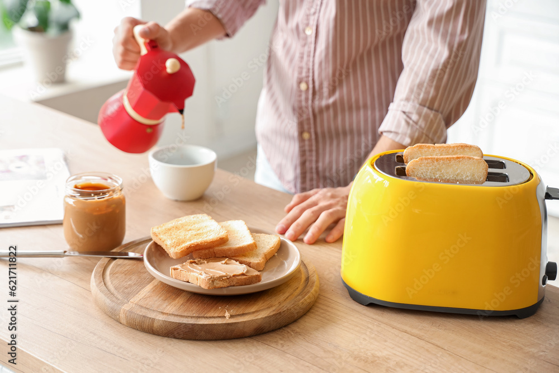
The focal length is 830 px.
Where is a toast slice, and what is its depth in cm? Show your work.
Position in the image: (215, 273)
Opposite edges: (170, 270), (261, 275)
Size in pixels = √((261 − 170)² + (275 − 270)²) = 91 px
True size ≈ 10.9 cm
Distance from the camera = focal length × true size / size in pixels = 830 × 10.9 / 91 = 99.4 cm
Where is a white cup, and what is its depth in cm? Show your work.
Position in the image: (182, 170)
Opposite edges: (149, 169), (214, 171)
Size in pixels = √((214 − 149)² + (171 − 169)²) = 65 px
True size ≈ 10.0 cm
Distance from the camera = focal length × true size / size in pixels = 830 × 10.0 / 65 = 127.7 cm
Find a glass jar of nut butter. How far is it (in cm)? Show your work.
Position in the image: (94, 212)
Opposite edges: (93, 250), (95, 172)
Size in pixels = √((95 − 93)² + (250 − 172)²) = 78 px
True size ≈ 10.4 cm
Distance from the camera = focal length × true size / size in pixels = 830 × 10.4 / 78 = 110.7 cm
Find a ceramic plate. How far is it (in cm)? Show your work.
Position in the image: (269, 273)
Opposite edges: (146, 268), (298, 267)
Size in pixels = √((298 − 146)² + (268 − 267)²) = 152 px
True size ≈ 19.1 cm
Distance from the camera = focal length × true size / size in pixels = 830 × 19.1 / 152 = 104.3 cm
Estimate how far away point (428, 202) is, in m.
0.944
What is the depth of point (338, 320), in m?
0.985
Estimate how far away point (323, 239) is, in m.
1.180
